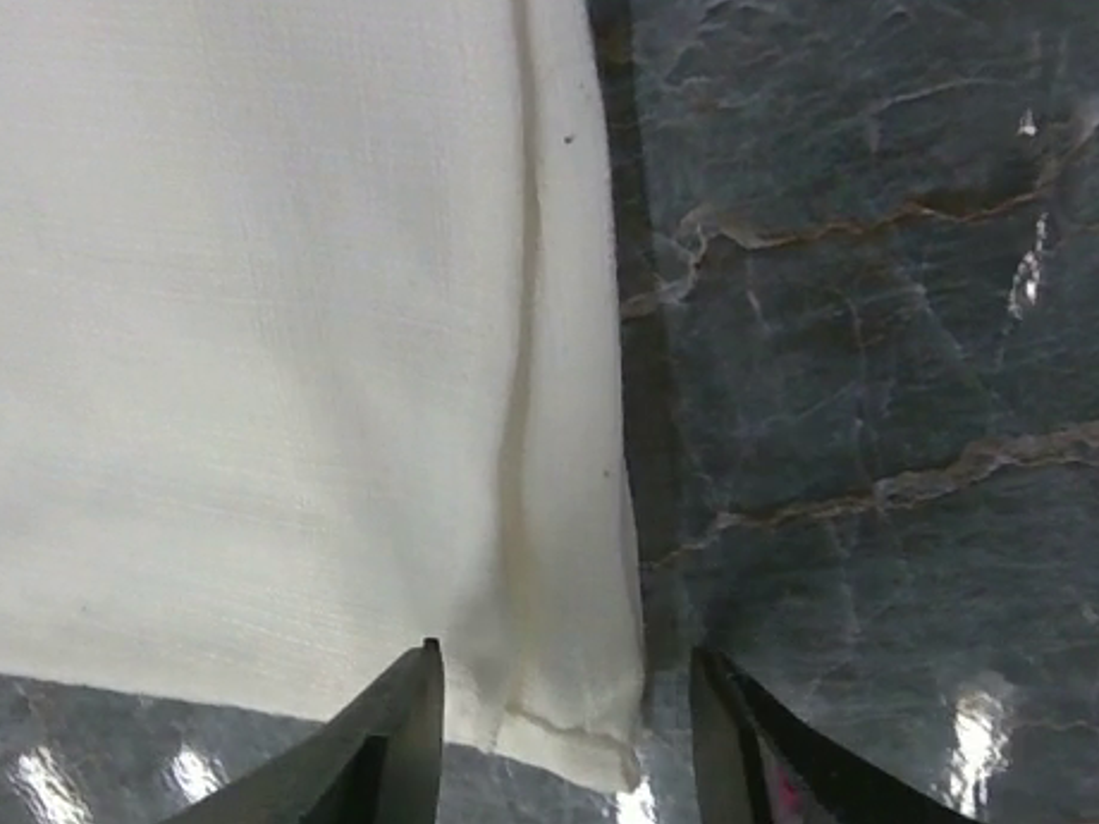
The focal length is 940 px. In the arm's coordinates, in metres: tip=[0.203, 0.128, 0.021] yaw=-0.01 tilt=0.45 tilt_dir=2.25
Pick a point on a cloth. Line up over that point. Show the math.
Cloth: pixel (218, 347)
Going straight down, the gripper lands at: (581, 640)
Error right in the picture ≈ -0.061 m
Error up in the picture ≈ 0.044 m
Picture right, in the arm's axes = (cos(yaw), sin(yaw)) = (cos(-0.01), sin(-0.01)) = (1.000, -0.010)
Picture up, in the arm's axes = (-sin(yaw), cos(yaw)) = (0.010, 1.000)
Move = error right × picture right + error up × picture up = -0.061 × (1.000, -0.010) + 0.044 × (0.010, 1.000) = (-0.061, 0.045) m
Goal = tip + move = (0.203, 0.128) + (-0.061, 0.045) = (0.142, 0.173) m
Distance to move = √((-0.061)² + 0.045²) = 0.076 m
Already lined up (within 0.02 m)? 0.076 ≥ 0.02, so no
